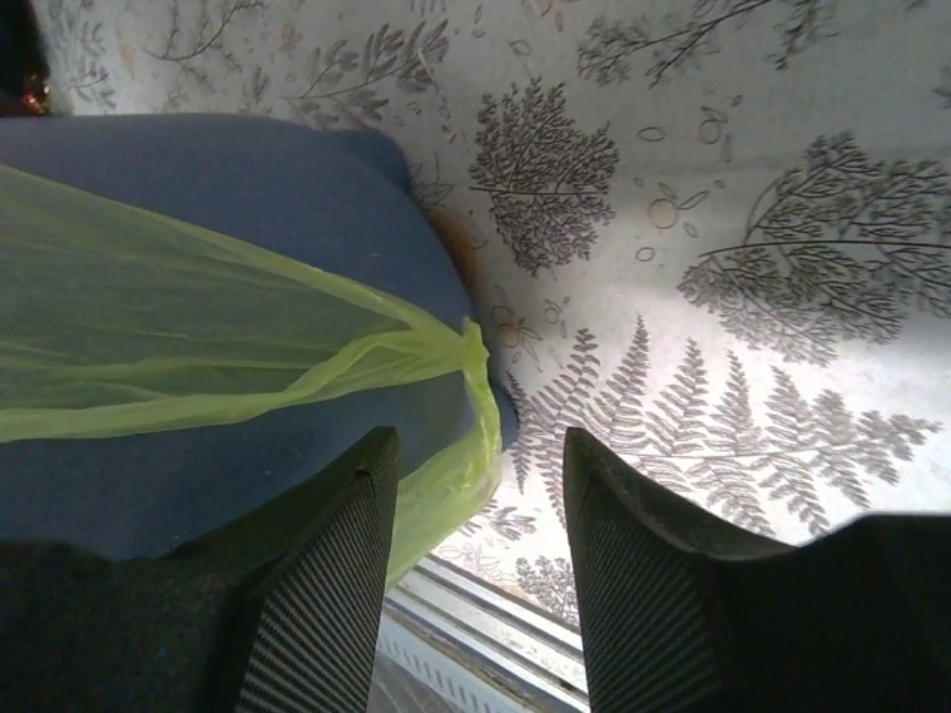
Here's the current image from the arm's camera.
Q1. What distance lies between the trash bag located at x=146, y=323 and the tips of the gripper?
A1. 8.2 centimetres

